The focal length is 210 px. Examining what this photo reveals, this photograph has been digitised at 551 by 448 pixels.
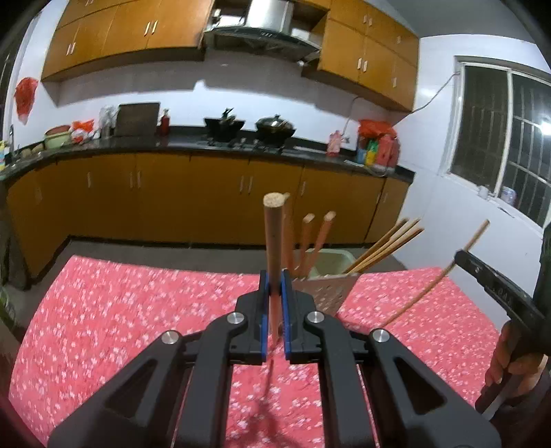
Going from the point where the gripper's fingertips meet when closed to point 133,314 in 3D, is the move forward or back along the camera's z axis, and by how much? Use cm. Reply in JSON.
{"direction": "forward", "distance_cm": 16.8}

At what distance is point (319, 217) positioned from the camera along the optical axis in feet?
5.46

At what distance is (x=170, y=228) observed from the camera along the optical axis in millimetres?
1400

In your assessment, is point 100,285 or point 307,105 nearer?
point 100,285

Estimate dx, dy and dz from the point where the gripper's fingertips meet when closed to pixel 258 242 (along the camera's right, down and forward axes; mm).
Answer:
(-129, 101, 1513)

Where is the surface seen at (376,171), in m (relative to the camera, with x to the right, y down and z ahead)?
(0.898, -0.474, 1.674)

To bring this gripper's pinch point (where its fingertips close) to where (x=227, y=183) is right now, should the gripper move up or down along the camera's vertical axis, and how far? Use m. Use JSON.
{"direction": "up", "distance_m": 0.307}

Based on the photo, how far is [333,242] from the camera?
1.84 meters

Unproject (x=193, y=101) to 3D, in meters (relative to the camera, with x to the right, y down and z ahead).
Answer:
(-0.691, -1.049, 1.493)

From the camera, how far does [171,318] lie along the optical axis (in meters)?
0.32

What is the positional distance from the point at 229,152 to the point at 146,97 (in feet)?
3.47

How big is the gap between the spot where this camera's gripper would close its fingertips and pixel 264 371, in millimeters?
240

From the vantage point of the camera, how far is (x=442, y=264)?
54.26 inches

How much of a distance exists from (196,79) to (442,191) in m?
2.33

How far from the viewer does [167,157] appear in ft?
3.82

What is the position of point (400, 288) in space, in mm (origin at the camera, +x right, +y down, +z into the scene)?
(366, 184, 518)

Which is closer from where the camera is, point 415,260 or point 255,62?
point 255,62

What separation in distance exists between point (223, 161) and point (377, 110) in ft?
5.99

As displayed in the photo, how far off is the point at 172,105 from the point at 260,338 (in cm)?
195.4

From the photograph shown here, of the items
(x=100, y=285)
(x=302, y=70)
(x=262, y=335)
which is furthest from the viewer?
(x=302, y=70)

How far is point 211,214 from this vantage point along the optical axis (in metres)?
1.43

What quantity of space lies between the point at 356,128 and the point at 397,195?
824 mm

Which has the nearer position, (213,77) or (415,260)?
(213,77)

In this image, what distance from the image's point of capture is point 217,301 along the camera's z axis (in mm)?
387

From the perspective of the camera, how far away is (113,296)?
0.31 metres

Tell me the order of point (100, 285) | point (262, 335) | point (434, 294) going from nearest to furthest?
point (262, 335), point (100, 285), point (434, 294)

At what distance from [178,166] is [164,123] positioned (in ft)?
2.03
